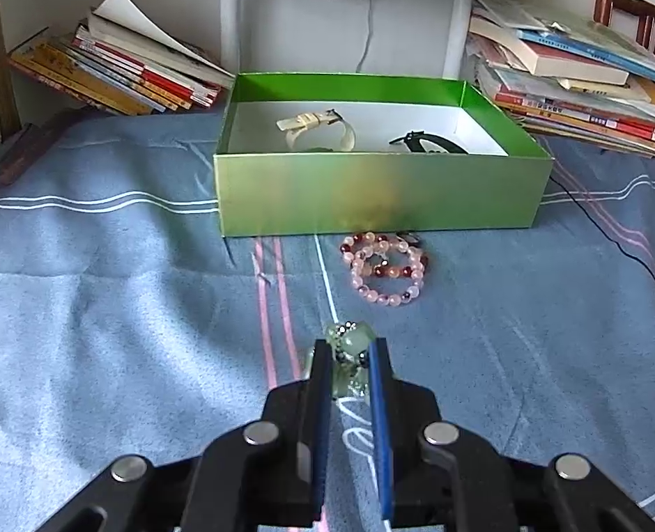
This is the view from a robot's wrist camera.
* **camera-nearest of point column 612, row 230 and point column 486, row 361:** point column 486, row 361
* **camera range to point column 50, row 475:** 174 millimetres
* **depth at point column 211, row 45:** 590 millimetres
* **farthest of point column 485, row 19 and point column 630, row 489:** point column 485, row 19
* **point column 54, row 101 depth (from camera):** 503 millimetres
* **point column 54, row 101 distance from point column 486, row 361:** 637 millimetres
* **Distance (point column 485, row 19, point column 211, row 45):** 418 millimetres
